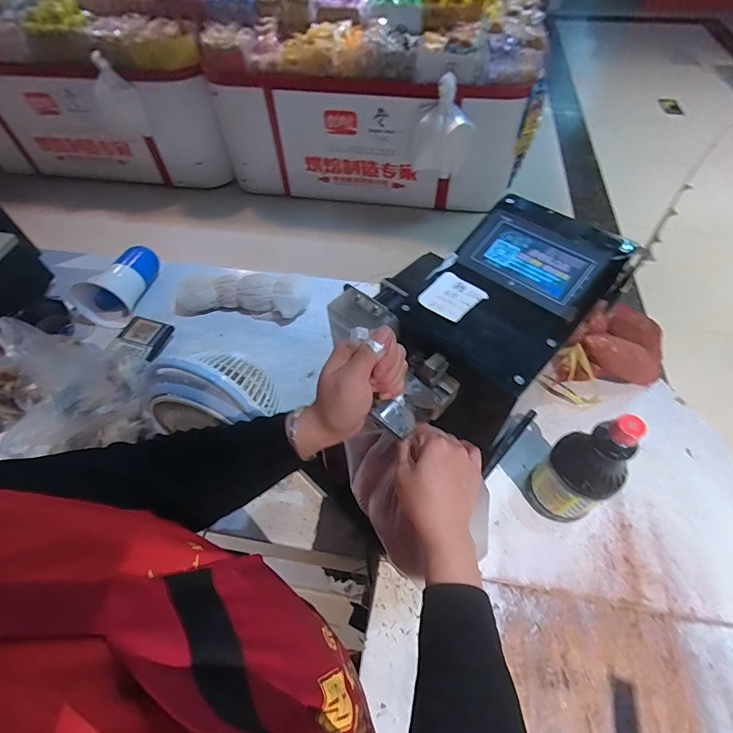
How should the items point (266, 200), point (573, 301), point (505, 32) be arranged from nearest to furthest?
point (573, 301), point (505, 32), point (266, 200)

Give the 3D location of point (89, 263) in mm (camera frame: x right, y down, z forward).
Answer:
(-725, -269, 1031)

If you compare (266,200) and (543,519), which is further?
(266,200)

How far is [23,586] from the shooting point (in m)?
0.196

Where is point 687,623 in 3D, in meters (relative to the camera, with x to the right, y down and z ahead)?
(0.462, 0.369, 0.566)

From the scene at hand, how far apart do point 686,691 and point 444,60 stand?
209.2 centimetres

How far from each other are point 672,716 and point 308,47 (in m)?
2.326

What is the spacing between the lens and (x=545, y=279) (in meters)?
0.414

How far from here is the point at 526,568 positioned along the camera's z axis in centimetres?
61.5

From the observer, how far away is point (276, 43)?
1.748 meters

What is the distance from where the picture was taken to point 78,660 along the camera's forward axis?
7.59 inches

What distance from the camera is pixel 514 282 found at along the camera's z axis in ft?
1.382

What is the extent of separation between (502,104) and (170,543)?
2166 mm

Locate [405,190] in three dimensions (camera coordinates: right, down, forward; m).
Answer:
(0.223, -1.000, 2.237)

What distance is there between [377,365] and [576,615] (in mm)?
525

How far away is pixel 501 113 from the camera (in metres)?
1.845

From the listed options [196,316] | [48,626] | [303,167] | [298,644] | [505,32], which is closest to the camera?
[48,626]

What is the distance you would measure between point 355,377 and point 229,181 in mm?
2640

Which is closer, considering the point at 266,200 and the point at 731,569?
the point at 731,569

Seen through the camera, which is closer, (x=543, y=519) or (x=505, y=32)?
(x=543, y=519)

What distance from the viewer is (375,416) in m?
0.388

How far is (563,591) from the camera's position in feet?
1.946

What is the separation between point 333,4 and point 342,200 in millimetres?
906
